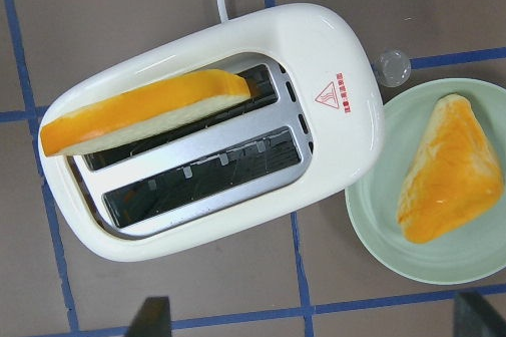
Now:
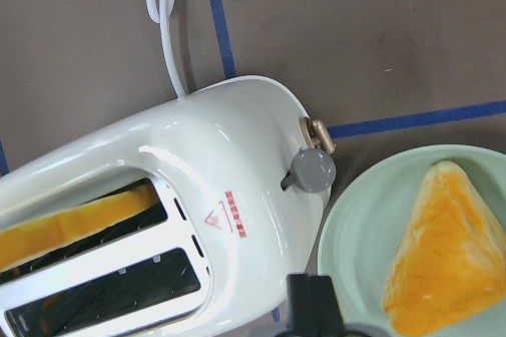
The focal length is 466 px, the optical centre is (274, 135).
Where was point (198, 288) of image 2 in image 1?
[298, 162]
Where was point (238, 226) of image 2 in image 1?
[345, 103]
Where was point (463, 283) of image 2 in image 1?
[469, 188]
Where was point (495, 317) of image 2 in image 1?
[481, 227]
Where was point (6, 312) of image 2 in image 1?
[104, 195]
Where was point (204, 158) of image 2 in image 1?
[321, 46]
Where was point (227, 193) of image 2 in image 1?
[338, 74]
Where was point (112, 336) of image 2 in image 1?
[213, 211]
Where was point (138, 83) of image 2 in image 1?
[182, 19]
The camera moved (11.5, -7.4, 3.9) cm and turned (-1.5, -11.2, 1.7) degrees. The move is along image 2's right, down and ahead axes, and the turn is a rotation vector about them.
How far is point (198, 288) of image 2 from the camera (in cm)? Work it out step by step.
Same point in image 1: (298, 162)
Lens distortion: small
Without the rotation = (298, 162) rotated by (1.5, 11.2, -1.7) degrees = (392, 148)
Parallax in x = 392 − 198 = 194 px
Pixels from centre = 392 − 274 = 118 px
Depth = (focal length × move right − pixels from centre × move ahead) / parallax = (466 × 11.5 − 118 × 3.9) / 194 = (5359 − 460.2) / 194 = 4898.8 / 194 = 25.3 cm
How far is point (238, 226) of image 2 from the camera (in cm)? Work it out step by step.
Same point in image 1: (345, 103)
Lens distortion: small
Without the rotation = (345, 103) rotated by (1.5, 11.2, -1.7) degrees = (441, 85)
Parallax in x = 441 − 238 = 203 px
Pixels from centre = 441 − 274 = 167 px
Depth = (focal length × move right − pixels from centre × move ahead) / parallax = (466 × 11.5 − 167 × 3.9) / 203 = (5359 − 651.3) / 203 = 4707.7 / 203 = 23.2 cm
